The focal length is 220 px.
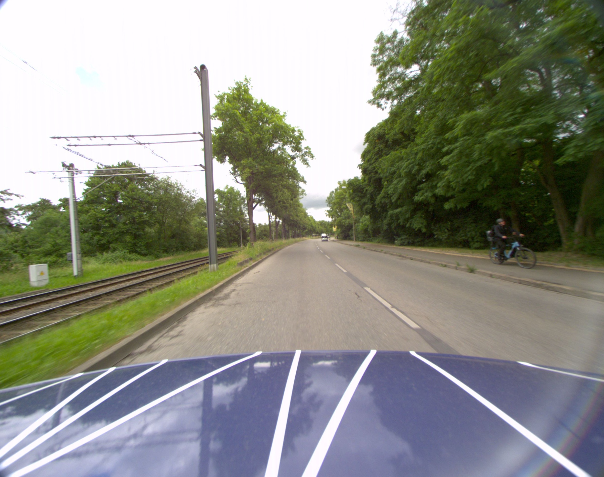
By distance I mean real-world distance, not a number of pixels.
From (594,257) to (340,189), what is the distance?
4991 cm

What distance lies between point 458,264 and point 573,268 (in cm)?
354

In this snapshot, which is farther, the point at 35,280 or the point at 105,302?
the point at 35,280

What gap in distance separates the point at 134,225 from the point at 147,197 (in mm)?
3688

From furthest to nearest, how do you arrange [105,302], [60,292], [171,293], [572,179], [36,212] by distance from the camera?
1. [36,212]
2. [60,292]
3. [572,179]
4. [105,302]
5. [171,293]

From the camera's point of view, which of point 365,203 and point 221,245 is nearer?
point 365,203

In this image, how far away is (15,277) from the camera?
39.3 ft

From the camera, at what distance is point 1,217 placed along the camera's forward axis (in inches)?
508

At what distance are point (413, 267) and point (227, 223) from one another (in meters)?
45.6

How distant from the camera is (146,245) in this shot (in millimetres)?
27527

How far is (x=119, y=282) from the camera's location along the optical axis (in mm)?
14036

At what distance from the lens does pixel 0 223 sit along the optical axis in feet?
41.1

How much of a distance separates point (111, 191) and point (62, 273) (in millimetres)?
10766

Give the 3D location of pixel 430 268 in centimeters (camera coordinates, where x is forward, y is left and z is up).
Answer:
(1089, -625, -148)

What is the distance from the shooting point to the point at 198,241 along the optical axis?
3728 centimetres

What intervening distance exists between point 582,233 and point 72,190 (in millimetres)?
25971

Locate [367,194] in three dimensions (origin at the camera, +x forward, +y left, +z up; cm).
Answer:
(2583, -758, 508)

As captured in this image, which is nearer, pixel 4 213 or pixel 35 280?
pixel 35 280

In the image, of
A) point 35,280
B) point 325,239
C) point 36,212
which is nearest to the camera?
point 35,280

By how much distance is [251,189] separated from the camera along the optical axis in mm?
18291

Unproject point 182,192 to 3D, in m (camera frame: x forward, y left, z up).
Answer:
(27.77, 15.06, 5.75)

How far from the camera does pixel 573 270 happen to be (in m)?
7.42

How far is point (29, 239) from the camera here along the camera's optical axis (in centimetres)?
1892
